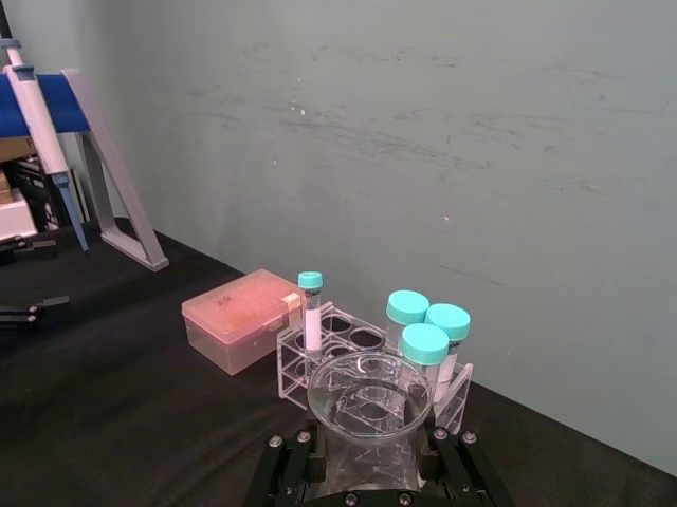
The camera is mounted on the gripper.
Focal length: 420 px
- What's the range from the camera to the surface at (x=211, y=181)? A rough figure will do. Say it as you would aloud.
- one hundred seven centimetres
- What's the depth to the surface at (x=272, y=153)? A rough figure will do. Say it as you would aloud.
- ninety centimetres
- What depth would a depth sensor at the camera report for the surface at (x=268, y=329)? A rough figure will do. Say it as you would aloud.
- forty-four centimetres
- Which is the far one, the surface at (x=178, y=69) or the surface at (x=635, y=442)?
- the surface at (x=178, y=69)
